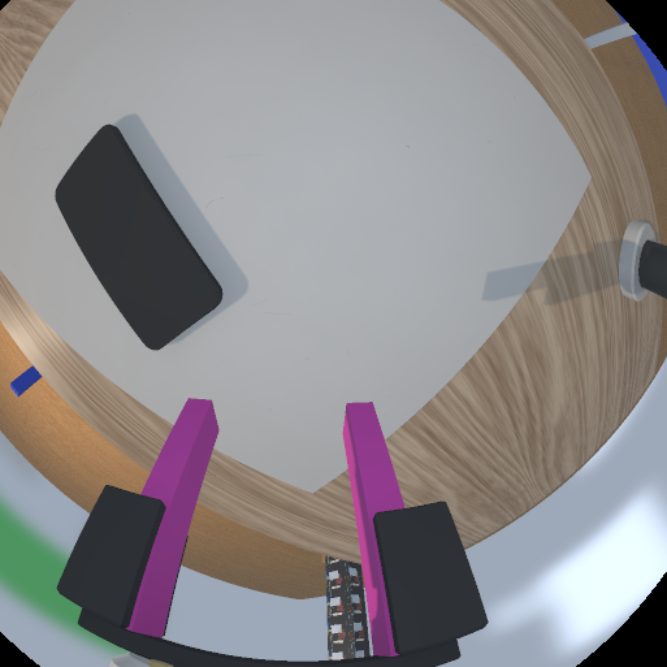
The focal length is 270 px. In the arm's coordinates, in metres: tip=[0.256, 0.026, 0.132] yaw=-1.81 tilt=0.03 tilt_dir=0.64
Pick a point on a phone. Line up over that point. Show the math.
Phone: pixel (134, 242)
Going straight down, the gripper lands at: (289, 344)
Offset right in the picture ≈ -0.098 m
Offset up in the picture ≈ 0.071 m
Picture right, in the arm's axes = (cos(yaw), sin(yaw)) = (cos(-1.81), sin(-1.81)) = (-0.237, -0.972)
Picture up, in the arm's axes = (-sin(yaw), cos(yaw)) = (0.972, -0.237)
Move = offset right × picture right + offset up × picture up = -0.098 × (-0.237, -0.972) + 0.071 × (0.972, -0.237) = (0.092, 0.078) m
Goal = tip + move = (0.256, 0.026) + (0.092, 0.078) = (0.348, 0.104) m
Length of the move = √(0.092² + 0.078²) = 0.121 m
Already lined up (within 0.02 m)? 0.121 ≥ 0.02, so no
